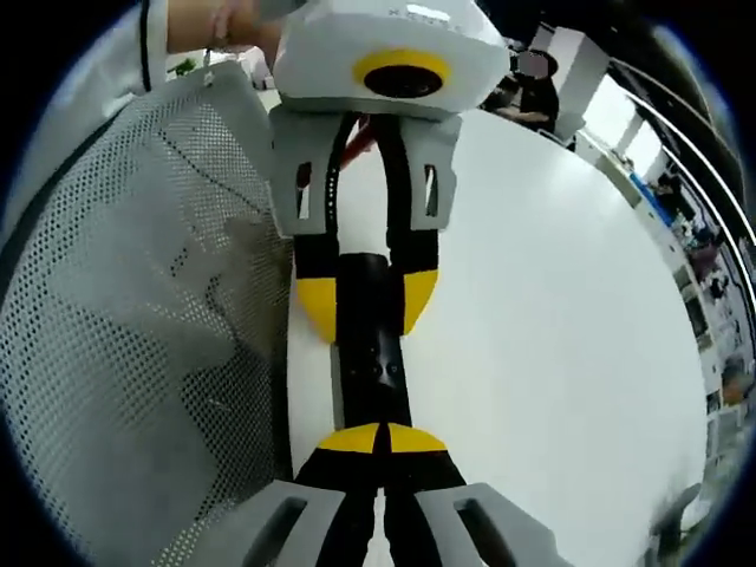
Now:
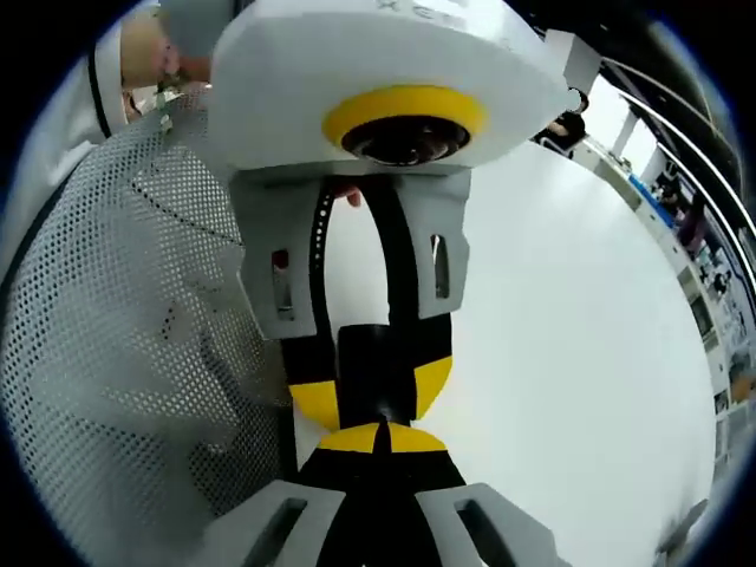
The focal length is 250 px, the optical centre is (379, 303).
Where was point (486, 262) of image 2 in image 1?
[477, 218]
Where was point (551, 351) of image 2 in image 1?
[536, 300]
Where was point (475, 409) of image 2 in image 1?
[462, 335]
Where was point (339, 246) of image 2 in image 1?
[348, 192]
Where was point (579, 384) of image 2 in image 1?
[564, 335]
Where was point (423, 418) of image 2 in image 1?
[410, 333]
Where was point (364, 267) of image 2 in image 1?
[366, 209]
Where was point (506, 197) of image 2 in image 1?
[501, 172]
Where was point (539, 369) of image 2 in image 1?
[524, 312]
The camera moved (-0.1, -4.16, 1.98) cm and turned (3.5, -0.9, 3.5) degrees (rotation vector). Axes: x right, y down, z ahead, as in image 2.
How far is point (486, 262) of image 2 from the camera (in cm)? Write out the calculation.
In image 1: (477, 218)
Lens distortion: too large to triangulate
Depth ≈ 22.0 cm
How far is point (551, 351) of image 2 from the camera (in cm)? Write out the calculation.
In image 1: (536, 300)
Lens distortion: too large to triangulate
Depth ≈ 17.7 cm
